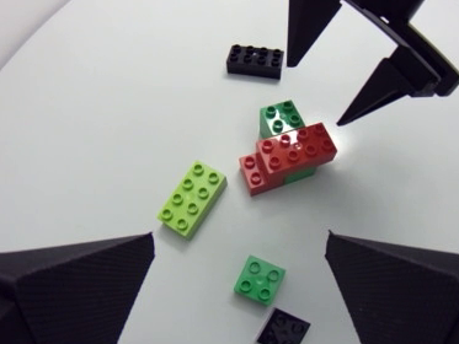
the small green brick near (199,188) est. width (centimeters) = 3.3
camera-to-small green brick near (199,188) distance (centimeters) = 23.4
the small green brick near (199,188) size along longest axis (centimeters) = 6.2
